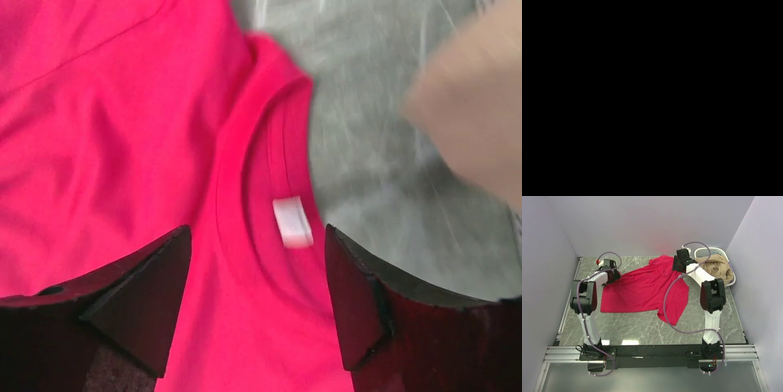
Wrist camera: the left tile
measured depth of the small white label seen at <293, 223> ... 21.9 centimetres
true width of the small white label seen at <293, 223> ... 2.0 centimetres
